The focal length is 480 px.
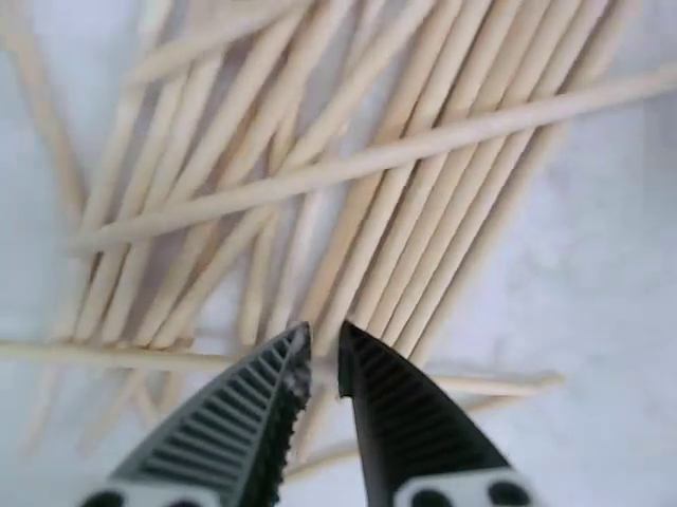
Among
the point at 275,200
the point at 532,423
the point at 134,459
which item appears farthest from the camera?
the point at 532,423

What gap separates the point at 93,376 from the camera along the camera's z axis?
159mm

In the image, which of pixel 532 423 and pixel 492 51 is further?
pixel 532 423

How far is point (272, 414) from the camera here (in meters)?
0.10

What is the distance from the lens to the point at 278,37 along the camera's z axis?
0.338 feet

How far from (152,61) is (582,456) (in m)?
0.21

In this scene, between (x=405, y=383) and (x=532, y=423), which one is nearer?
(x=405, y=383)

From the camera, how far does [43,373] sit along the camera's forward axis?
0.516 ft

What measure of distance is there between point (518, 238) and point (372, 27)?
7.0cm

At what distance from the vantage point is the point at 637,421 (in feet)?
0.61

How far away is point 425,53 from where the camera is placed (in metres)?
0.11

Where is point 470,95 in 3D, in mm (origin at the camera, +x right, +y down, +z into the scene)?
(33, -36, 112)

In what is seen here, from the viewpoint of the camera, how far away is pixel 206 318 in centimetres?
14.8

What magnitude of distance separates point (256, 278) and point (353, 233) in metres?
0.03

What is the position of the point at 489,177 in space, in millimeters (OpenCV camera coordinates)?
(41, -18, 123)

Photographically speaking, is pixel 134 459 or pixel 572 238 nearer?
pixel 134 459

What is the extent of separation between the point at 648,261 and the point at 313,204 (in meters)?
0.10

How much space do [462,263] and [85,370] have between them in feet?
0.41

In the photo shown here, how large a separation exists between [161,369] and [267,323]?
37mm

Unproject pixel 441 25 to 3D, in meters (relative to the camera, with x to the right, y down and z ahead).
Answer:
(0.024, -0.048, 0.104)

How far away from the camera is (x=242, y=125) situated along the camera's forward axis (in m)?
0.12

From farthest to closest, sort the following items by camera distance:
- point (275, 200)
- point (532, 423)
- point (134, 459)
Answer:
point (532, 423), point (275, 200), point (134, 459)

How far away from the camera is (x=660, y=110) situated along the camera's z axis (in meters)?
0.12
